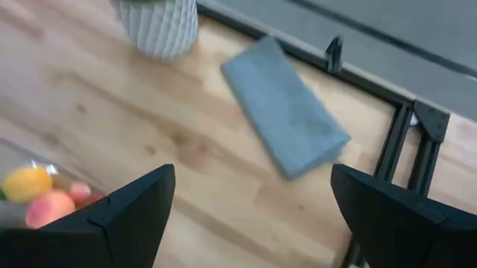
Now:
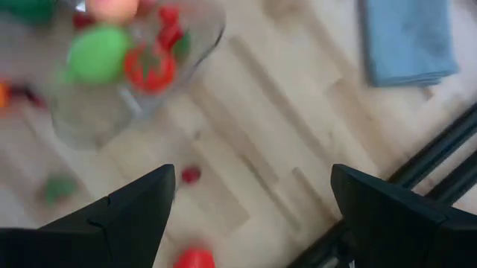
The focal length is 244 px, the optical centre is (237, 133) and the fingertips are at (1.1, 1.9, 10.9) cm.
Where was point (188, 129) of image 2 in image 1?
out of view
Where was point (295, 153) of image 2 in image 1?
out of view
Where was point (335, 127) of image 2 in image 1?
[276, 229]
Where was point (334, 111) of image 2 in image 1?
[268, 215]
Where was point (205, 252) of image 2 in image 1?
out of view
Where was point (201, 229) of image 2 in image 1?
out of view
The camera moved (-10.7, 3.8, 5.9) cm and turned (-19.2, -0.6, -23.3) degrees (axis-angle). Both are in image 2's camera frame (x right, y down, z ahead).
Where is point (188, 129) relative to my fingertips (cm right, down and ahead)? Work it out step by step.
In image 1: out of view, so can't triangulate
Estimated depth ≈ 30.5 cm
Right of the camera = (x - centre x) * depth / focal length = (188 - 237) * 30.5 / 244 = -6.1 cm
Down from the camera = (y - centre y) * depth / focal length = (129 - 133) * 30.5 / 244 = -0.5 cm
From the fingertips = (right, down, depth) - fingertips = (-6.1, -0.5, 30.5) - (1.1, 1.9, 10.9) = (-7.2, -2.4, 19.6) cm
Between the fingers? no
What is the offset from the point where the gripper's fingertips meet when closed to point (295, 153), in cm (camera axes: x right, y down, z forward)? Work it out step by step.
In image 1: out of view, so can't triangulate
Estimated depth ≈ 32.0 cm
Right of the camera = (x - centre x) * depth / focal length = (295 - 237) * 32.0 / 244 = 7.6 cm
Down from the camera = (y - centre y) * depth / focal length = (153 - 133) * 32.0 / 244 = 2.6 cm
From the fingertips = (right, down, depth) - fingertips = (7.6, 2.6, 32.0) - (1.1, 1.9, 10.9) = (6.5, 0.7, 21.1) cm
Between the fingers? no
